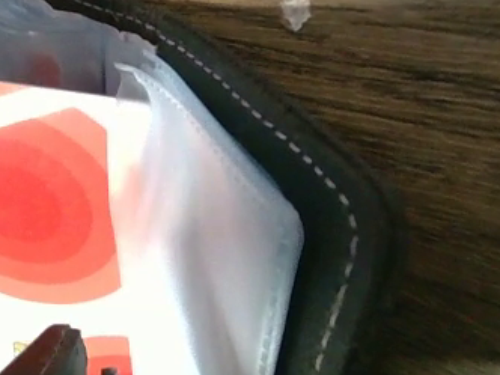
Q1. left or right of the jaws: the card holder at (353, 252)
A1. Right

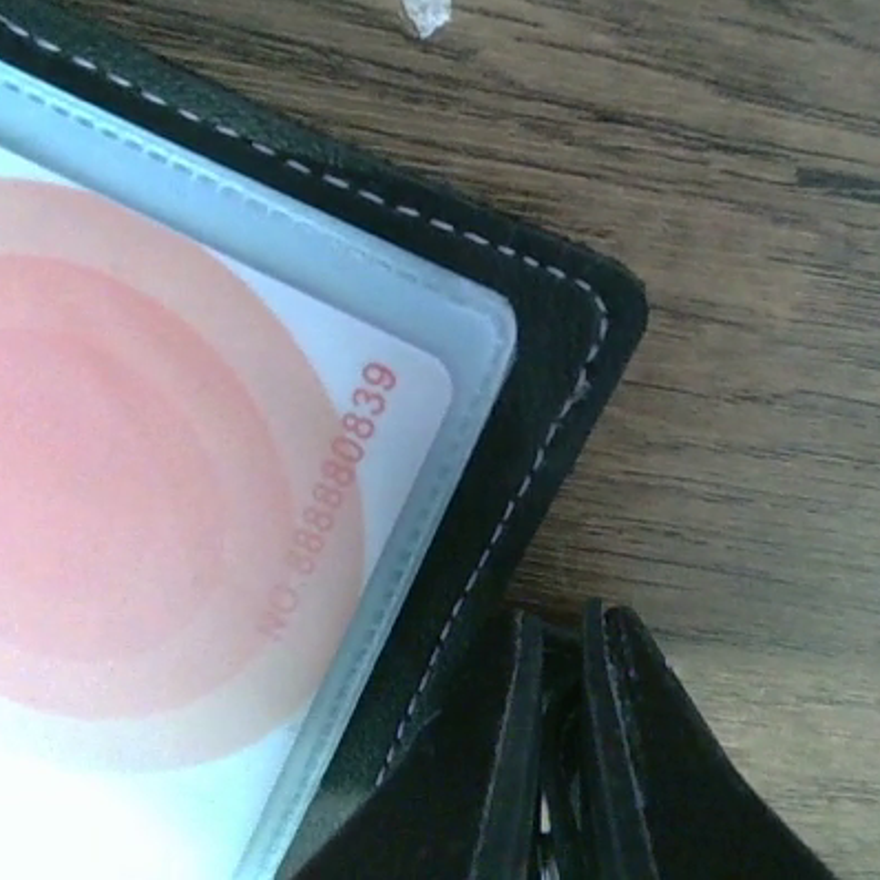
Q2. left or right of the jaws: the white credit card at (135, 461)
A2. Left

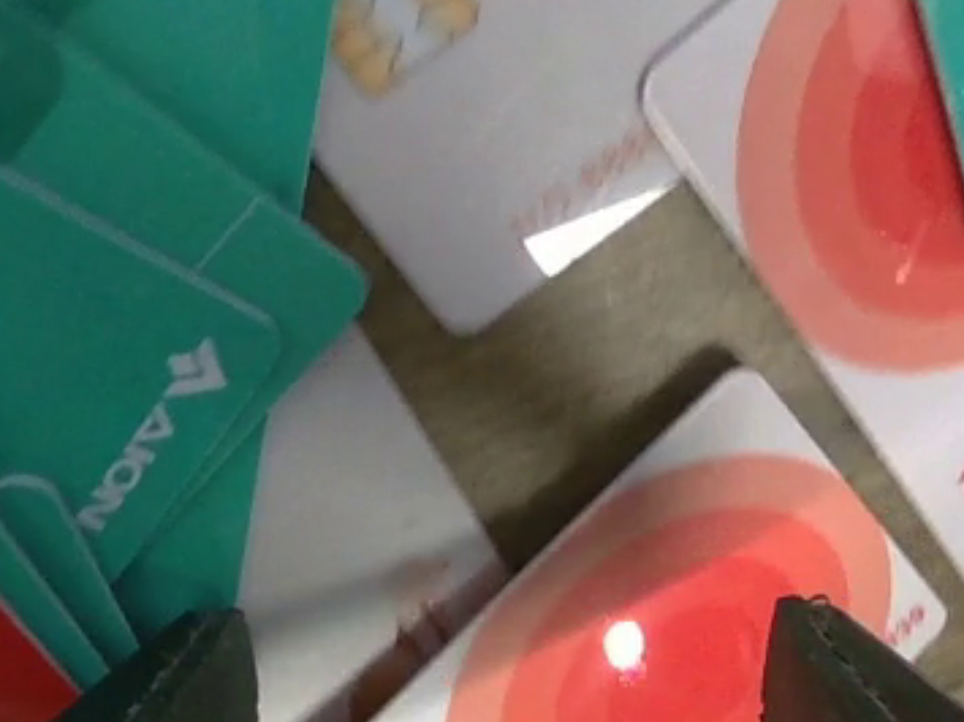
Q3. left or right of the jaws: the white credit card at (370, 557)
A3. Left

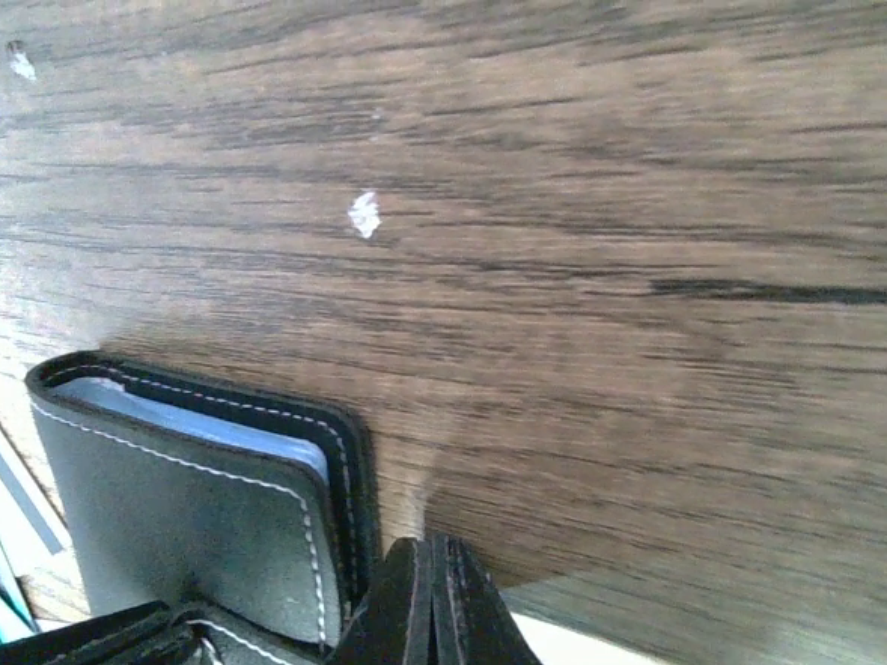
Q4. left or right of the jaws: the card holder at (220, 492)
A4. Left

